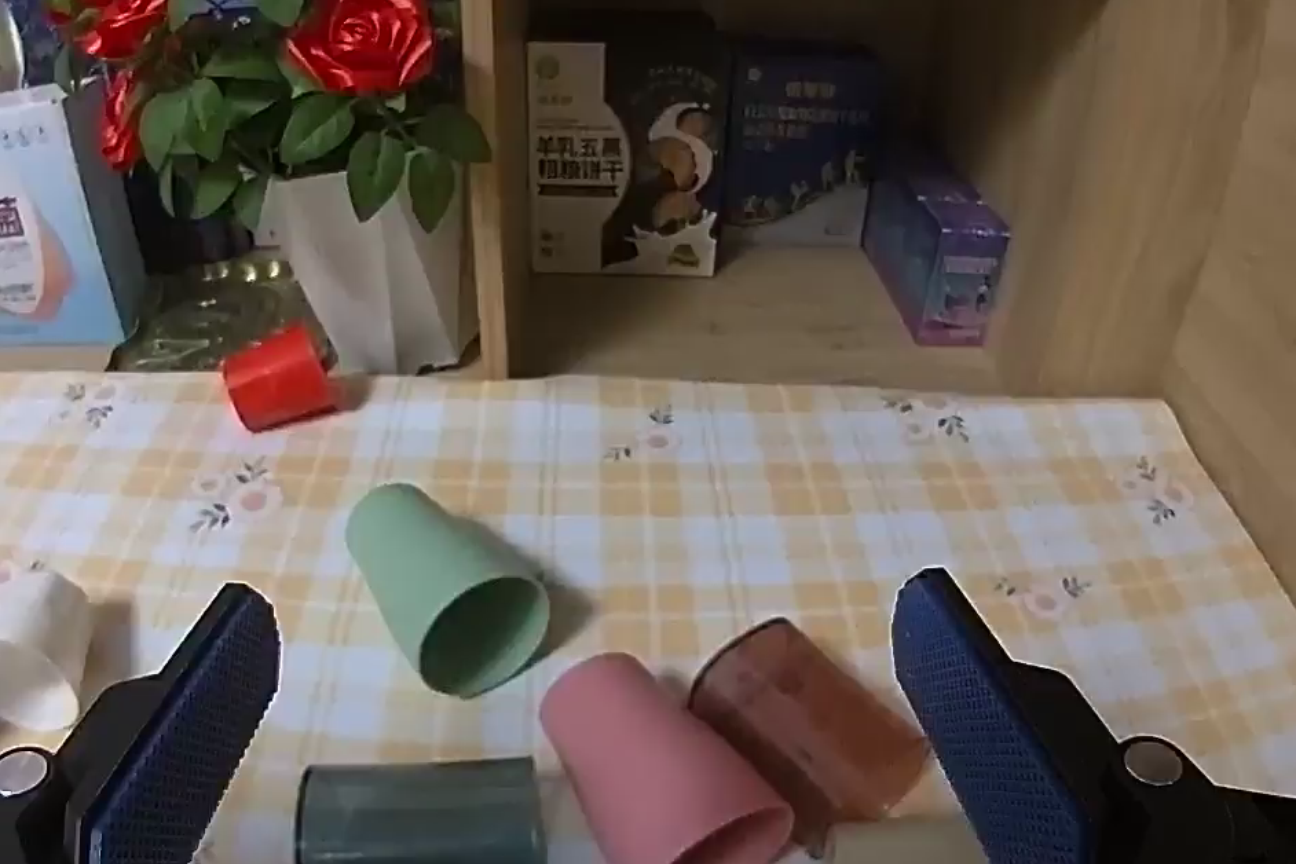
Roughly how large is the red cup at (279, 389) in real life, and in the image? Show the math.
True size ≈ 5.6 cm
Edges: (261, 342), (292, 421)
Size in the image = √((292 − 261)² + (421 − 342)²) = 85 px
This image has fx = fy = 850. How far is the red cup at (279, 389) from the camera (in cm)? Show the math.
Distance from the camera = focal length × true size / size in the image = 850 × 5.6 / 85 = 56.0 cm
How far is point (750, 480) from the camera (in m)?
0.514
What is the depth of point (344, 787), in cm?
27.7
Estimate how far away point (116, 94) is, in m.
0.475
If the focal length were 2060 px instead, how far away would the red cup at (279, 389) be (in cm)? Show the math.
Distance from the camera = focal length × true size / size in the image = 2060 × 5.6 / 85 = 135.7 cm
